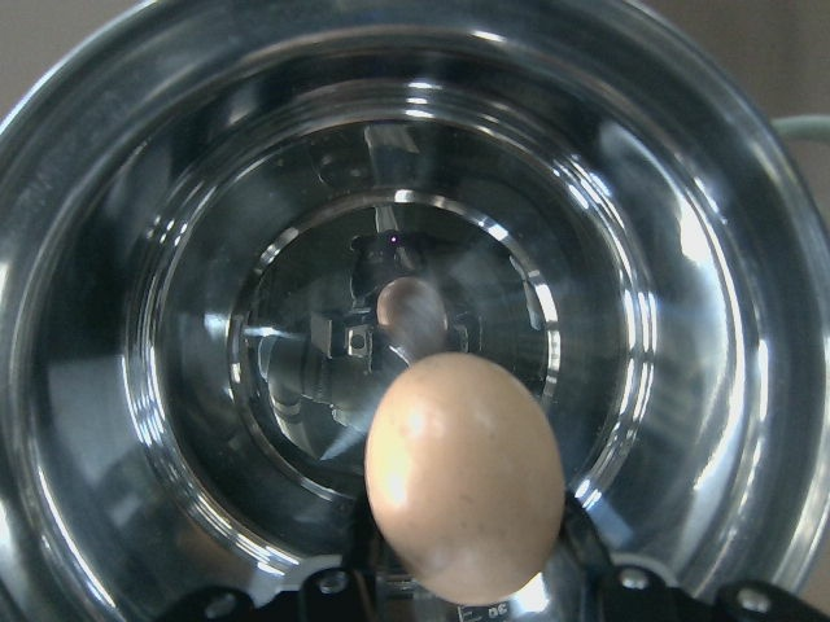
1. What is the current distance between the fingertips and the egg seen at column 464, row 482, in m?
0.040 meters, roughly.
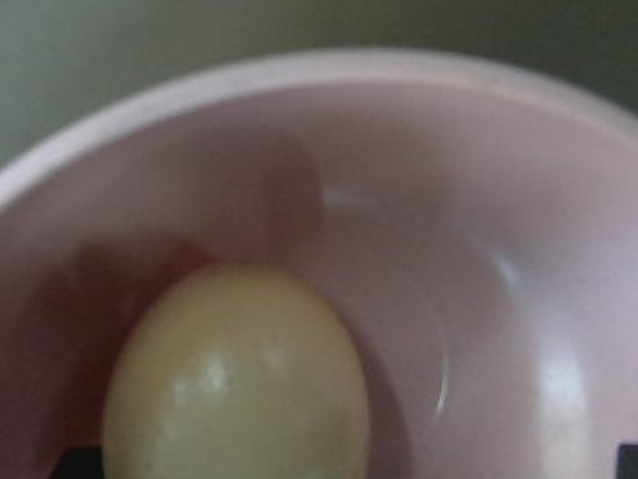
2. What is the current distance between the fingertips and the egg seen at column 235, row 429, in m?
0.049 meters, roughly.
